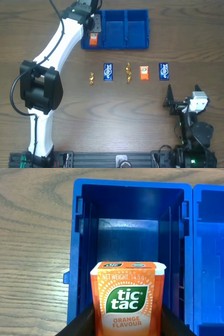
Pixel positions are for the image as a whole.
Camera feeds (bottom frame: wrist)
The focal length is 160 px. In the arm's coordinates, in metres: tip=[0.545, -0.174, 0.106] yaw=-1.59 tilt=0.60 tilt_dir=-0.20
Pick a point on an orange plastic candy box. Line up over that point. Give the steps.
Orange plastic candy box: at (128, 297)
Going straight down, the gripper lands at: (125, 312)
Error right in the picture ≈ 0.000 m
Error up in the picture ≈ 0.012 m
Picture right, in the arm's axes = (cos(yaw), sin(yaw)) = (cos(-1.59), sin(-1.59)) = (-0.019, -1.000)
Picture up, in the arm's axes = (-sin(yaw), cos(yaw)) = (1.000, -0.019)
Move = error right × picture right + error up × picture up = 0.000 × (-0.019, -1.000) + 0.012 × (1.000, -0.019) = (0.012, 0.000) m
New position = tip + move = (0.545, -0.174) + (0.012, 0.000) = (0.557, -0.174) m
Length of the move = √(0.012² + 0.000²) = 0.012 m
Lined up already (within 0.02 m)? 0.012 < 0.02, so yes
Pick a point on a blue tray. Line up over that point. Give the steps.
Blue tray: at (81, 240)
Going straight down, the gripper lands at: (125, 312)
Error right in the picture ≈ -0.036 m
Error up in the picture ≈ 0.050 m
Picture right, in the arm's axes = (cos(yaw), sin(yaw)) = (cos(-1.59), sin(-1.59)) = (-0.019, -1.000)
Picture up, in the arm's axes = (-sin(yaw), cos(yaw)) = (1.000, -0.019)
Move = error right × picture right + error up × picture up = -0.036 × (-0.019, -1.000) + 0.050 × (1.000, -0.019) = (0.051, 0.035) m
New position = tip + move = (0.545, -0.174) + (0.051, 0.035) = (0.596, -0.139) m
Length of the move = √(0.051² + 0.035²) = 0.062 m
Lined up already (within 0.02 m)? 0.062 ≥ 0.02, so no
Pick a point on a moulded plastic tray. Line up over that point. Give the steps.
Moulded plastic tray: at (133, 186)
Going straight down, the gripper lands at: (125, 312)
Error right in the picture ≈ 0.005 m
Error up in the picture ≈ 0.095 m
Picture right, in the arm's axes = (cos(yaw), sin(yaw)) = (cos(-1.59), sin(-1.59)) = (-0.019, -1.000)
Picture up, in the arm's axes = (-sin(yaw), cos(yaw)) = (1.000, -0.019)
Move = error right × picture right + error up × picture up = 0.005 × (-0.019, -1.000) + 0.095 × (1.000, -0.019) = (0.095, -0.007) m
New position = tip + move = (0.545, -0.174) + (0.095, -0.007) = (0.640, -0.181) m
Length of the move = √(0.095² + (-0.007)²) = 0.095 m
Lined up already (within 0.02 m)? 0.095 ≥ 0.02, so no
